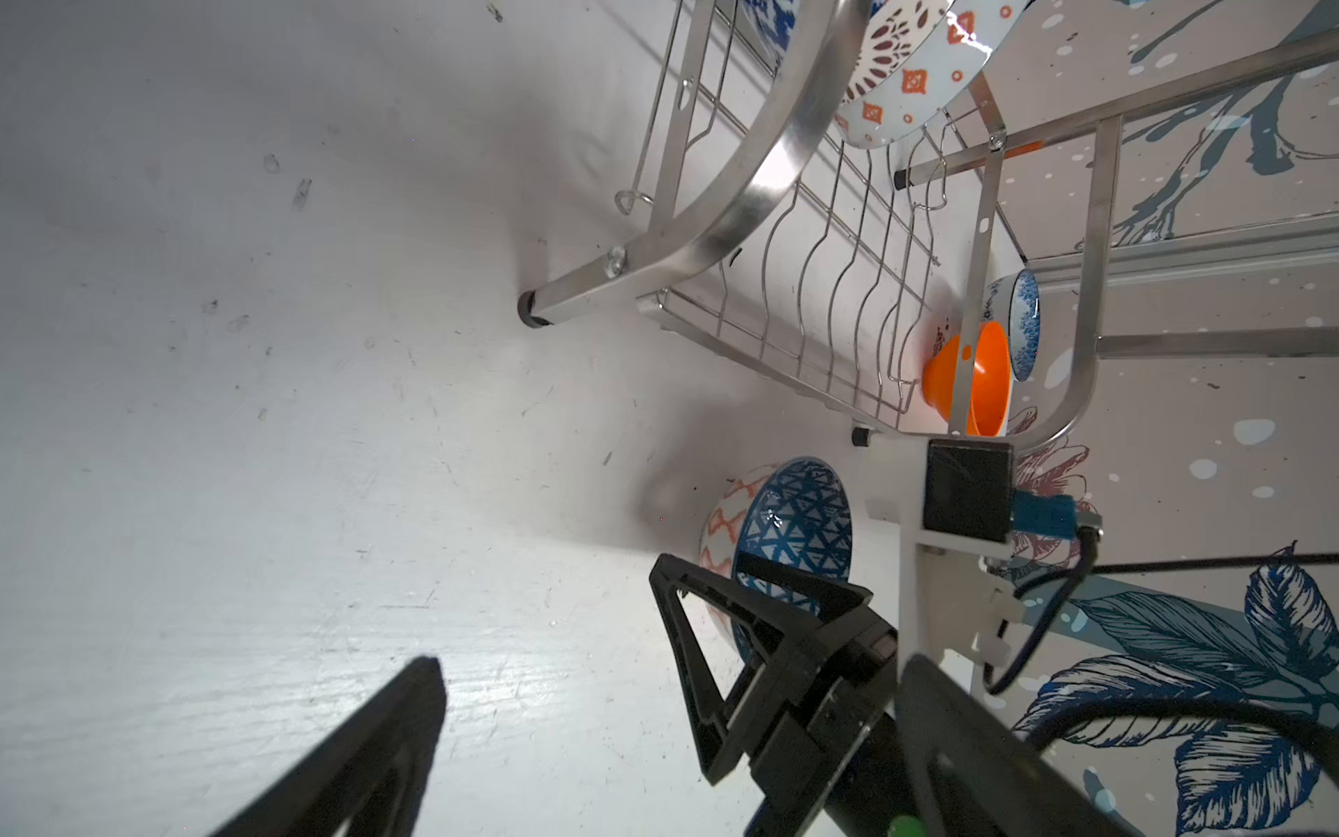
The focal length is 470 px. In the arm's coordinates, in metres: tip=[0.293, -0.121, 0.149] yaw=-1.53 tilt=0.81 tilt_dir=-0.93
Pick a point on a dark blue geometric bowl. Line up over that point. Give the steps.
Dark blue geometric bowl: at (797, 521)
Where the gripper would land: (444, 527)
Gap right in the image ≈ 0.192 m
Gap up in the image ≈ -0.023 m
Image right, in the arm's axes = (cos(yaw), sin(yaw)) = (cos(-1.53), sin(-1.53)) = (0.041, -0.999)
Image up, in the arm's axes = (-sin(yaw), cos(yaw)) = (0.999, 0.041)
Move = gap right × image right + gap up × image up = 0.192 × (0.041, -0.999) + (-0.023) × (0.999, 0.041) = (-0.015, -0.193) m
New position = tip + move = (0.293, -0.121) + (-0.015, -0.193) = (0.278, -0.314) m
Distance to move = √((-0.015)² + (-0.193)²) = 0.194 m
Lined up before the move (within 0.02 m)? 0.194 ≥ 0.02, so no
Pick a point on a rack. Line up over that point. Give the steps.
Rack: at (834, 350)
Where the gripper would land: (444, 527)
Gap right in the image ≈ 0.294 m
Gap up in the image ≈ 0.083 m
Image right, in the arm's axes = (cos(yaw), sin(yaw)) = (cos(-1.53), sin(-1.53)) = (0.041, -0.999)
Image up, in the arm's axes = (-sin(yaw), cos(yaw)) = (0.999, 0.041)
Move = gap right × image right + gap up × image up = 0.294 × (0.041, -0.999) + 0.083 × (0.999, 0.041) = (0.095, -0.290) m
New position = tip + move = (0.293, -0.121) + (0.095, -0.290) = (0.388, -0.411) m
Distance to move = √(0.095² + (-0.290)²) = 0.305 m
Lined up before the move (within 0.02 m)? 0.305 ≥ 0.02, so no
